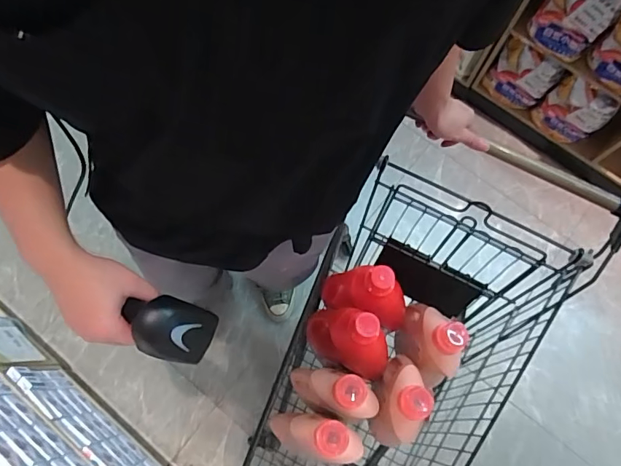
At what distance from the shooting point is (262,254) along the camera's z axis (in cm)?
69.6

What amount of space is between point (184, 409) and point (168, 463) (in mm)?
169

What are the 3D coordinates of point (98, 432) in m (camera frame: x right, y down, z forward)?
(-0.588, 0.552, 1.267)

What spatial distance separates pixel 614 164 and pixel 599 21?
2.727ft

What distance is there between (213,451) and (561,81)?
175.0 cm

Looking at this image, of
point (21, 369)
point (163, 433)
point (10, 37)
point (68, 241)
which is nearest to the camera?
point (10, 37)

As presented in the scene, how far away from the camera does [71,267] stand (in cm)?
49.4

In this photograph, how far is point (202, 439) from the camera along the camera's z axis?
1529 mm

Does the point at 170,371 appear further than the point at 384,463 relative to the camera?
Yes

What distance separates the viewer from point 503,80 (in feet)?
5.669

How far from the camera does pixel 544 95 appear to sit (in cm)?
170.7

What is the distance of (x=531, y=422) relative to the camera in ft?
5.197

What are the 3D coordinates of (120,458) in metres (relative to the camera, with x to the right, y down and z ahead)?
(-0.507, 0.602, 1.222)

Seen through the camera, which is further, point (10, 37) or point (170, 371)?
point (170, 371)

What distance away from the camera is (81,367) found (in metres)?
1.560

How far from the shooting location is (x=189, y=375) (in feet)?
5.178

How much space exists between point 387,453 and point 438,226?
0.593 m

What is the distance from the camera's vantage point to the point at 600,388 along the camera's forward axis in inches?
65.02

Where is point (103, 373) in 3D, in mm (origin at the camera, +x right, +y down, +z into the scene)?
(-717, 487, 1588)

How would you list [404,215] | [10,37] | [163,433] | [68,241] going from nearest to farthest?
[10,37] < [68,241] < [404,215] < [163,433]

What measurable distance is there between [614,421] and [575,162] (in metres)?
0.972

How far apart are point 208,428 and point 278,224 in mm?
1235

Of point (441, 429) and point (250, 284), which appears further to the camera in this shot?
point (250, 284)
